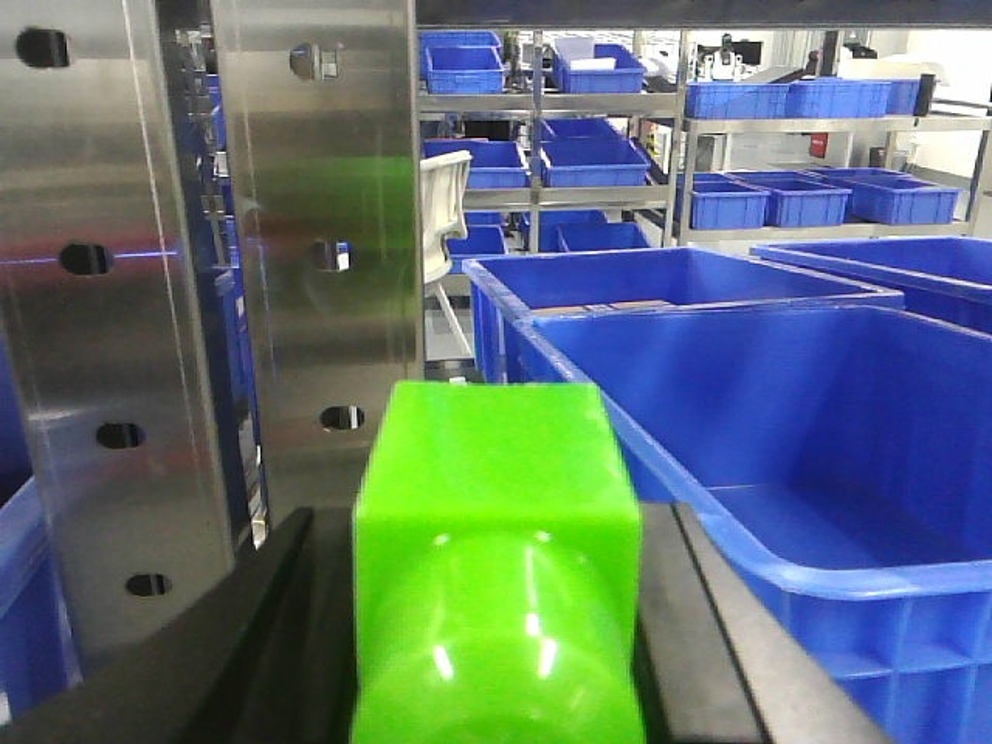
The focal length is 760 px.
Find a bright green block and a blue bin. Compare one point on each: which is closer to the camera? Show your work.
Bright green block: pixel (498, 515), depth ≈ 8.4 cm
Blue bin: pixel (822, 433), depth ≈ 66.4 cm
Compare the depths: 8.4 < 66.4
Closer: bright green block
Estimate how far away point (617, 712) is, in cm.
7.4
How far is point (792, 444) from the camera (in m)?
0.66
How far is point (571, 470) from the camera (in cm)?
9.1
